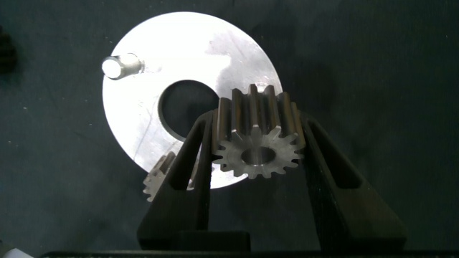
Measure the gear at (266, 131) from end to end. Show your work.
Actual span ≈ 3.7 cm
Edges: (213, 131), (302, 131)
Apparent span = 302 − 213 = 89 px
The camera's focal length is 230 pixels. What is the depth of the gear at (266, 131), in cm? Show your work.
Depth = focal length × actual span ÷ apparent span = 230 × 3.7 ÷ 89 = 9.6 cm
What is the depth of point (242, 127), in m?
0.097
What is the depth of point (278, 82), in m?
0.164
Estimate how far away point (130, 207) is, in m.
0.228
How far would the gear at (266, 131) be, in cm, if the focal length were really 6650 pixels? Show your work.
Depth = focal length × actual span ÷ apparent span = 6650 × 3.7 ÷ 89 = 276.5 cm
